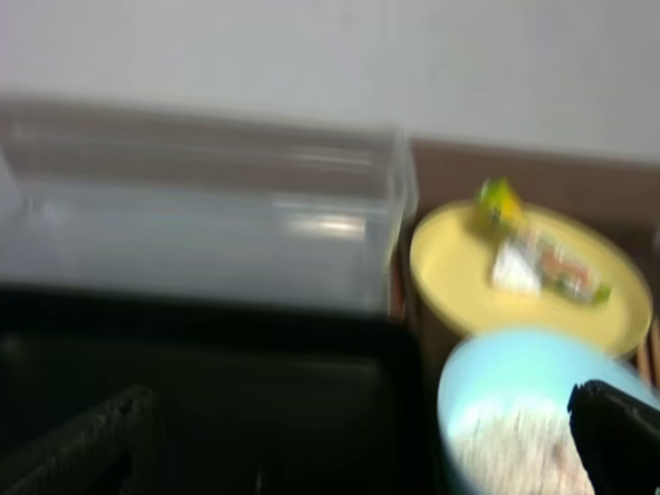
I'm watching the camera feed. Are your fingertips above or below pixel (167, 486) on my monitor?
Above.
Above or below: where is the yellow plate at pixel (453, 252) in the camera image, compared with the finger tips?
Above.
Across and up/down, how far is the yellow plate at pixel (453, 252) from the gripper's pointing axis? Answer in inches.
Right by 3.0 inches / down by 4.0 inches.
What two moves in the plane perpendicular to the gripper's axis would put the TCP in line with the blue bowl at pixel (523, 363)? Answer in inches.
Right by 3.7 inches / down by 4.1 inches.
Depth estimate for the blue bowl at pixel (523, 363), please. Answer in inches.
~10.4 inches.
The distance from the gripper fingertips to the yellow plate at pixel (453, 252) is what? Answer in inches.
~11.9 inches.
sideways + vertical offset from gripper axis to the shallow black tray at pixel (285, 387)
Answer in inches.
Left by 1.8 inches / down by 4.8 inches.
